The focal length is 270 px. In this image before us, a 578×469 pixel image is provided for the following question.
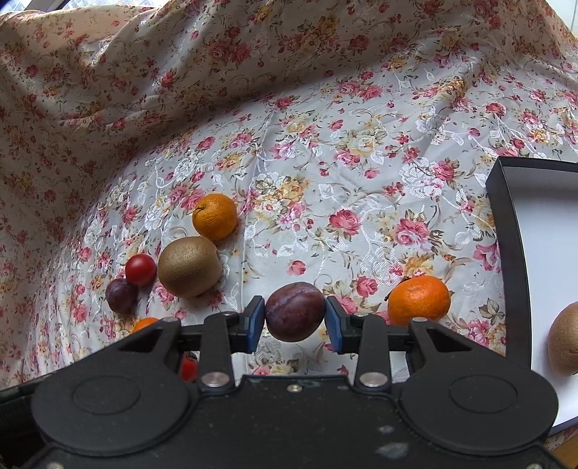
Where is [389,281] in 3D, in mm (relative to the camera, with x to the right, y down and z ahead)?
(68, 33, 186)

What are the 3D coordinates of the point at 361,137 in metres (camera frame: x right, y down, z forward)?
(0.064, -0.097, 0.247)

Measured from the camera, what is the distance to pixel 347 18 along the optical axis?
0.765 feet

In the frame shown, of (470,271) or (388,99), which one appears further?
(388,99)

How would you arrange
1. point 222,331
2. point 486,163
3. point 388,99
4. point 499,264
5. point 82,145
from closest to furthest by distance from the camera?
point 222,331, point 499,264, point 486,163, point 388,99, point 82,145

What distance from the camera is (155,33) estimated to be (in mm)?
243

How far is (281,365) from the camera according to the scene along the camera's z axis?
0.599 ft

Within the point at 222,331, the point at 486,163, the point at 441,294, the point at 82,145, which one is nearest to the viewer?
the point at 222,331

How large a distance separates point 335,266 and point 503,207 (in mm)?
139

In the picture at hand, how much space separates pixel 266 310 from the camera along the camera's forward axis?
0.125 m

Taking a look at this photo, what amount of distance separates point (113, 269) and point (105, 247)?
4.7cm

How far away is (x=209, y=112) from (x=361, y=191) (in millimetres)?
258

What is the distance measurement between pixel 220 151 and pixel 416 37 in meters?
0.286

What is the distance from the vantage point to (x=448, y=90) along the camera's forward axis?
229 millimetres

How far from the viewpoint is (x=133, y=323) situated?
0.760ft

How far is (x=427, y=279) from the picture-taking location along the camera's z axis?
0.150 metres

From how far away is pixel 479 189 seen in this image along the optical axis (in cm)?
19.1

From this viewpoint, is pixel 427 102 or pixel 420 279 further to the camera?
pixel 427 102

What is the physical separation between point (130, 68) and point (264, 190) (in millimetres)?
278

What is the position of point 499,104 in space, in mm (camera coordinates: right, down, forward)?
(232, -151, 216)

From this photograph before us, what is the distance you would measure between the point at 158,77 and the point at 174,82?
37 mm

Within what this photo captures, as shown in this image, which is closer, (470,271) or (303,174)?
(470,271)

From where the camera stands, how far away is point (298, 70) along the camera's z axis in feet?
0.991
